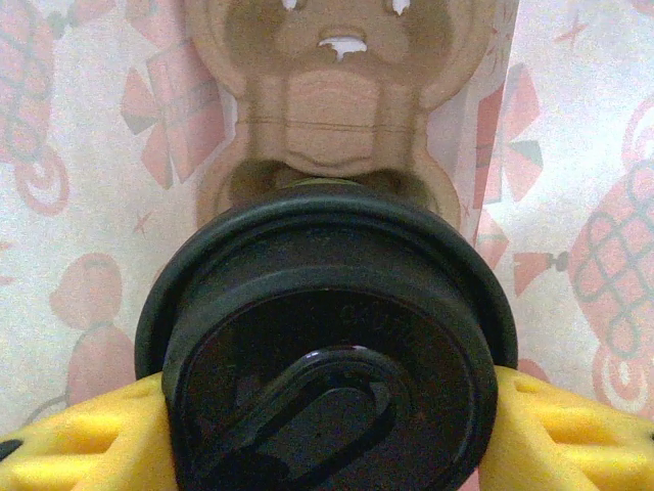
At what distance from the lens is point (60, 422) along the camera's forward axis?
0.07 meters

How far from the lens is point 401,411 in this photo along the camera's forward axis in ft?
0.25

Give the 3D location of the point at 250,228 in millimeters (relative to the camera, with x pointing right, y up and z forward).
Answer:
(-15, 3, 80)

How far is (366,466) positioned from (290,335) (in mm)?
34

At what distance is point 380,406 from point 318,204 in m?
0.04

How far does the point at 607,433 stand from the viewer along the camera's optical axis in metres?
0.07

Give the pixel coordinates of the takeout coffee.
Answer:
(327, 339)

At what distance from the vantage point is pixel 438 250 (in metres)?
0.08

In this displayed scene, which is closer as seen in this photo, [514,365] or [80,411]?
[80,411]

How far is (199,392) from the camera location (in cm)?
7.5

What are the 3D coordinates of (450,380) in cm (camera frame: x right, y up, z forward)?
(2.3, -2.6, 7.7)

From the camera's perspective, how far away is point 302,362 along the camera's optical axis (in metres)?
0.07

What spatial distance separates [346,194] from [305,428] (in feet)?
0.15

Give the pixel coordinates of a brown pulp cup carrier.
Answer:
[318,114]

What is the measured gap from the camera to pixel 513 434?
0.245 feet

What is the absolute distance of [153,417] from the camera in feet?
0.24

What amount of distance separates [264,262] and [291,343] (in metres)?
0.02

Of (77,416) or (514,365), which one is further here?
(514,365)
